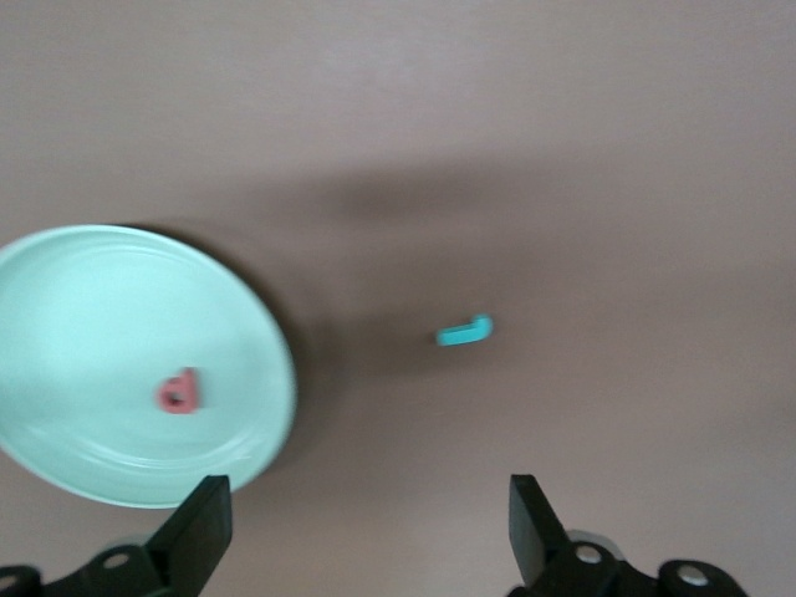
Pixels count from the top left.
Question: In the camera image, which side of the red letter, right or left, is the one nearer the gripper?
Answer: right

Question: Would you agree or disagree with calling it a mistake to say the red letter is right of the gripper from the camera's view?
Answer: agree

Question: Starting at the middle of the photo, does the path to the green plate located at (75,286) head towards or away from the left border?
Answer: towards

